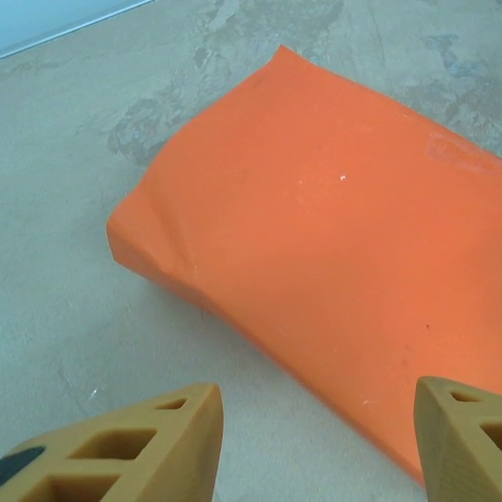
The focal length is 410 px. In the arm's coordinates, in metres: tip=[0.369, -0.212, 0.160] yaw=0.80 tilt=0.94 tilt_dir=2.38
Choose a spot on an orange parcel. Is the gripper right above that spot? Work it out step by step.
Orange parcel: pixel (382, 255)
Going straight down, the gripper lands at: (317, 435)
Offset right in the picture: about 0.030 m
Offset up in the picture: about 0.071 m
Picture right, in the arm's axes = (cos(yaw), sin(yaw)) = (cos(0.80), sin(0.80)) = (0.697, 0.717)
Picture up, in the arm's axes = (-sin(yaw), cos(yaw)) = (-0.717, 0.697)
Move = offset right * picture right + offset up * picture up = 0.030 * (0.697, 0.717) + 0.071 * (-0.717, 0.697) = (-0.030, 0.071) m
New position = tip + move = (0.369, -0.212) + (-0.030, 0.071) = (0.339, -0.141) m
Distance to move = sqrt((-0.030)^2 + 0.071^2) = 0.077 m
Lined up (within 0.02 m)? 0.077 >= 0.02, so no
